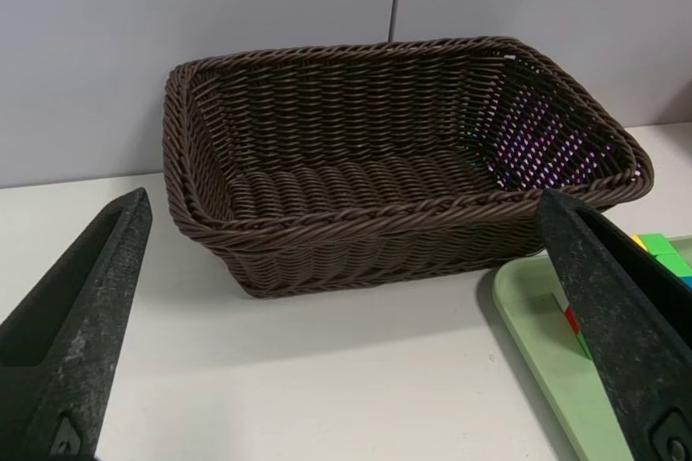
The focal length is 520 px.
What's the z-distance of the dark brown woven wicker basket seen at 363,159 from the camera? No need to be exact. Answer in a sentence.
Along the camera's viewing axis, the dark brown woven wicker basket seen at 363,159 is 47 cm out.

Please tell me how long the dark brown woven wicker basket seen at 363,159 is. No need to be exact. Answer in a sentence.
End to end, the dark brown woven wicker basket seen at 363,159 spans about 30 cm.

